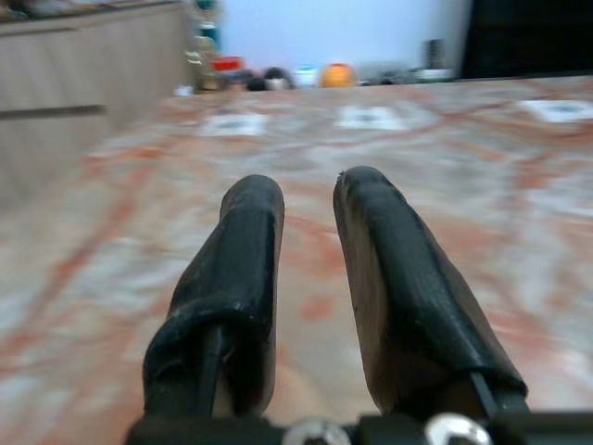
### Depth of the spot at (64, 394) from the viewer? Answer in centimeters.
21.8 cm

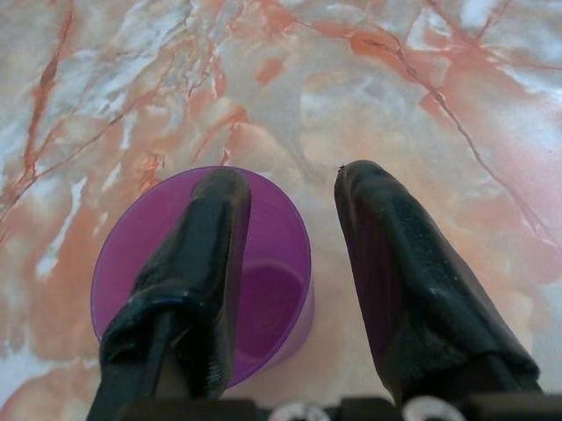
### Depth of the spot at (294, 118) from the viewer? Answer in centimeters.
23.3 cm

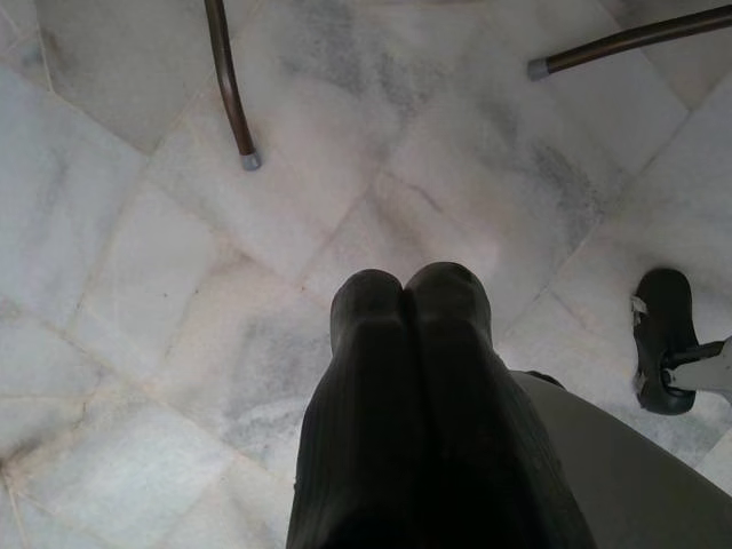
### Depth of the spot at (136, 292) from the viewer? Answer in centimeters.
64.0 cm

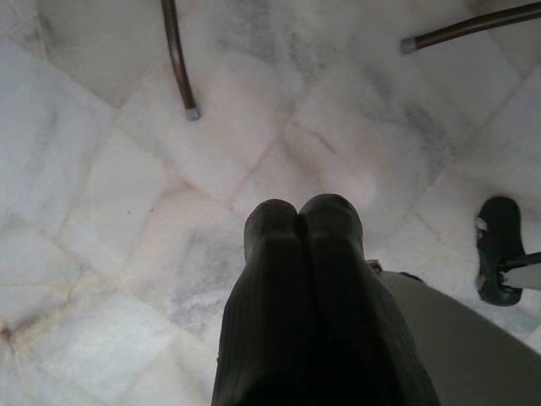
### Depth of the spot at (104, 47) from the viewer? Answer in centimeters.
61.2 cm

